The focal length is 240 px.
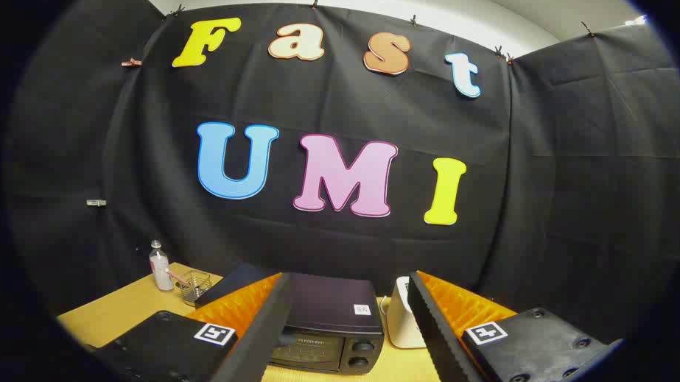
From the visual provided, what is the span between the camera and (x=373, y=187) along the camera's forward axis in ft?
2.906

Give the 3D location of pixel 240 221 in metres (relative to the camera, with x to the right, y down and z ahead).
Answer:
(-0.367, 0.131, 0.834)

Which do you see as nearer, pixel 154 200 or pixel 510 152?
pixel 154 200

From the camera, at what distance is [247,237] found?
2.753 feet

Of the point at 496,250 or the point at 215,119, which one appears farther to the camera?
the point at 496,250

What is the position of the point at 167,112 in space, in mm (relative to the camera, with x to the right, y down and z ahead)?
(-725, -359, 761)

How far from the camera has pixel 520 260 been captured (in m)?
0.834

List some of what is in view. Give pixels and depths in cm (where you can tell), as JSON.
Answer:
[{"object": "black toaster oven", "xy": [328, 334], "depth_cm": 31.2}, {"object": "white appliance", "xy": [404, 326], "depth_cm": 44.9}, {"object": "wire basket", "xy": [197, 286]}, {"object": "small clear bottle", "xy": [158, 268]}]

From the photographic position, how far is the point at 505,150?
0.956 m

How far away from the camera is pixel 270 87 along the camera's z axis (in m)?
0.816

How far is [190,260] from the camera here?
807mm

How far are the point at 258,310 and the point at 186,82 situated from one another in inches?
42.35

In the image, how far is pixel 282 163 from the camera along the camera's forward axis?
0.844 metres

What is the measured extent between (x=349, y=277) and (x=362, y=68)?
95.7 cm

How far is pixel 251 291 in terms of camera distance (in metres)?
0.116

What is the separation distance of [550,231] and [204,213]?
1429 mm

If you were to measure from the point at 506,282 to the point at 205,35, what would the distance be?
76.14 inches

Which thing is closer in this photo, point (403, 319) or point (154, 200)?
point (403, 319)
